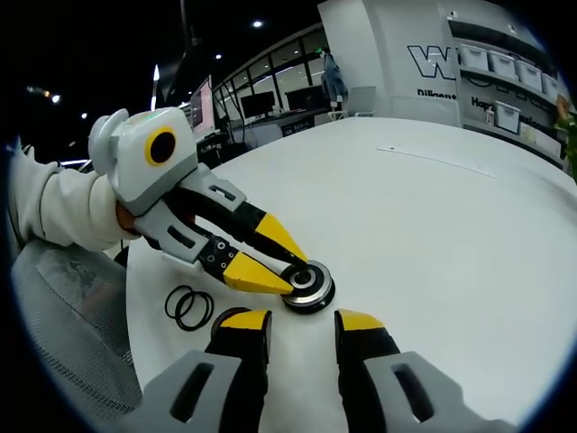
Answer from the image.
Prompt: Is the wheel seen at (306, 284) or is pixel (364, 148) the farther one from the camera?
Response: Probably pixel (364, 148).

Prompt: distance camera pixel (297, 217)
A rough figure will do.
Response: Pixel (297, 217) sits about 24 cm away.

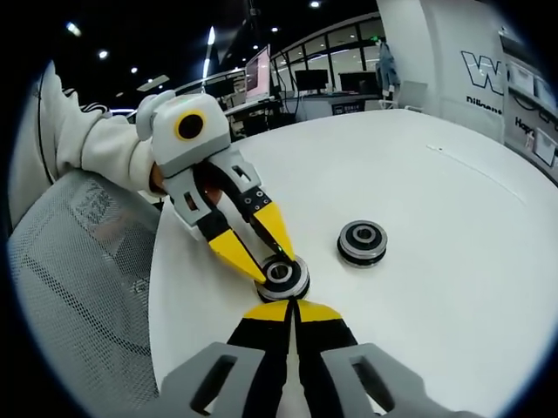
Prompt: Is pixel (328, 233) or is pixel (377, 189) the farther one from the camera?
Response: Probably pixel (377, 189).

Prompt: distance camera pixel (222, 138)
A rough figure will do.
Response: Pixel (222, 138) sits about 14 cm away.

